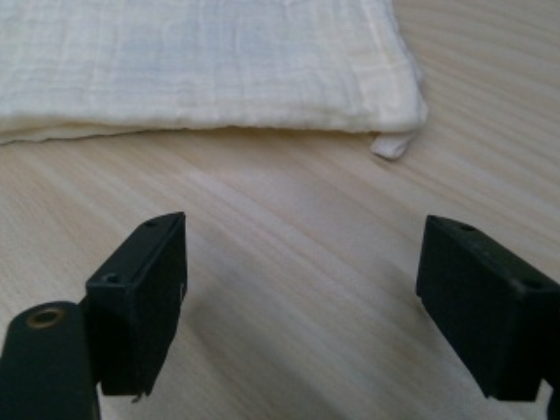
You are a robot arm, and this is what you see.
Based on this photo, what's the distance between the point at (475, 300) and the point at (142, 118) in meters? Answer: about 0.118 m
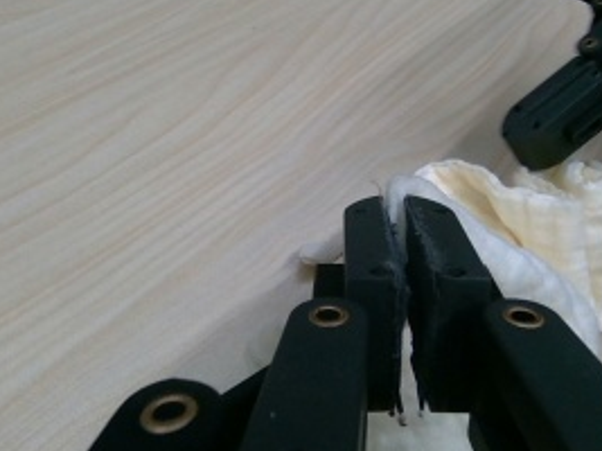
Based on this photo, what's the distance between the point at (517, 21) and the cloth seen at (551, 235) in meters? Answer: about 0.239 m
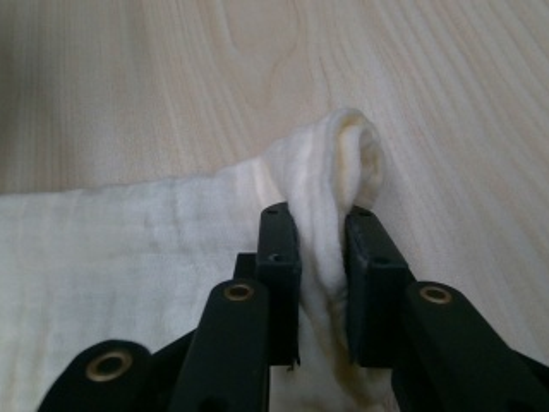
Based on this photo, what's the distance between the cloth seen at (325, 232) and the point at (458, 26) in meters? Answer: about 0.115 m
